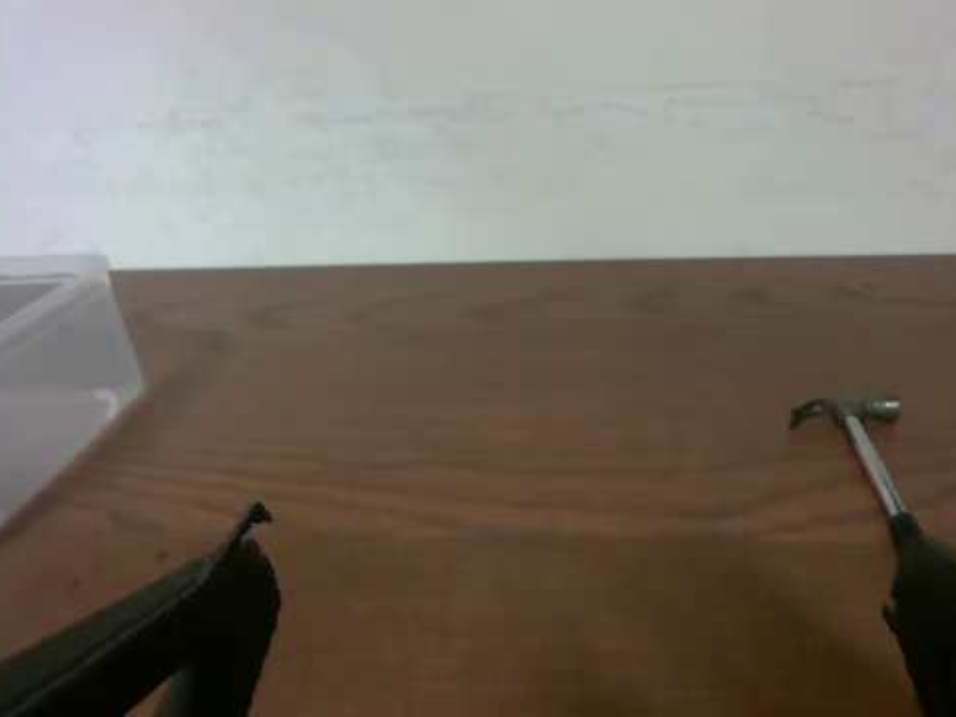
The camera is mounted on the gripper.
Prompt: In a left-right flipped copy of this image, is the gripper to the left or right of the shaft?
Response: right

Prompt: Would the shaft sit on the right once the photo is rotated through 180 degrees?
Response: no

